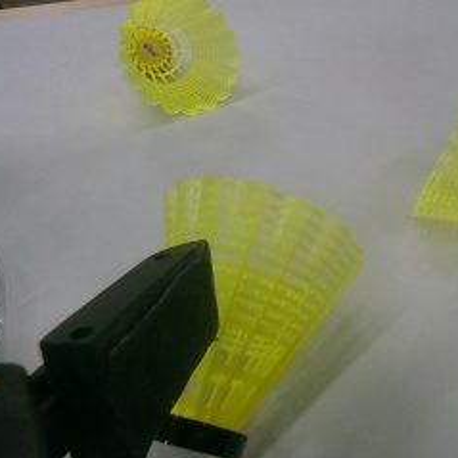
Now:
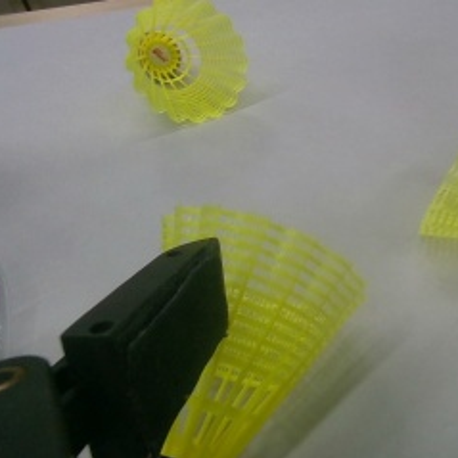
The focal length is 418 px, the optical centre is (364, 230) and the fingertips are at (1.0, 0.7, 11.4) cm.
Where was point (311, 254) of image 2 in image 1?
[311, 219]
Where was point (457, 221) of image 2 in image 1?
[449, 201]
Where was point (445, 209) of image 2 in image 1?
[438, 190]
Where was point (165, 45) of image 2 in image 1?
[156, 39]
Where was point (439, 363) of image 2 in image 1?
[436, 336]
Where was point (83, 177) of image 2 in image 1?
[78, 168]
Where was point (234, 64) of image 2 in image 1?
[226, 58]
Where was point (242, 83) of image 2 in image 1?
[234, 77]
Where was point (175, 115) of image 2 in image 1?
[168, 108]
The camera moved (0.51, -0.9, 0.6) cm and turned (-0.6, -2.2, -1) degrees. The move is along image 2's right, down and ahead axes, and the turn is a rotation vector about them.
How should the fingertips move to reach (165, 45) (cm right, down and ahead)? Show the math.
In image 1: (156, 39)
Lens distortion: small
Corrected for the turn = (156, 39) rotated by (0.6, 2.2, 1) degrees = (178, 34)
Shift in x = 178 - 165 = 13 px
Pixels from centre = 178 - 364 = -186 px
Depth = (focal length · move right - pixels from centre · move ahead) / shift = (418 · 0.51 - (-186) · 0.6) / 13 = (213.18 - (-111.6)) / 13 = 324.78 / 13 = 25.0 cm
Right of the camera ≈ -12.0 cm
Down from the camera ≈ -11.2 cm
Offset = (right, down, depth) - fingertips = (-12.0, -11.2, 25.0) - (1.0, 0.7, 11.4) = (-13.0, -11.9, 13.6) cm
Between the fingers? no
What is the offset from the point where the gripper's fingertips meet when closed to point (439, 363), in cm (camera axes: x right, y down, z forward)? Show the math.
In image 1: (436, 336)
Lens distortion: small
Corrected for the turn = (436, 336) rotated by (0.6, 2.2, 1) degrees = (451, 333)
Shift in y = 333 - 363 = -30 px
Pixels from centre = 333 - 230 = 103 px
Depth = (focal length · move down - pixels from centre · move ahead) / shift = (418 · (-0.9) - 103 · 0.6) / (-30) = (-376.2 - 61.8) / (-30) = -438 / (-30) = 14.6 cm
Right of the camera = (x - centre x) · depth / focal length = (439 - 364) · 14.6 / 418 = 2.6 cm
Down from the camera = (y - centre y) · depth / focal length = (363 - 230) · 14.6 / 418 = 4.6 cm
Offset = (right, down, depth) - fingertips = (2.6, 4.6, 14.6) - (1.0, 0.7, 11.4) = (1.6, 3.9, 3.2) cm
Between the fingers? no
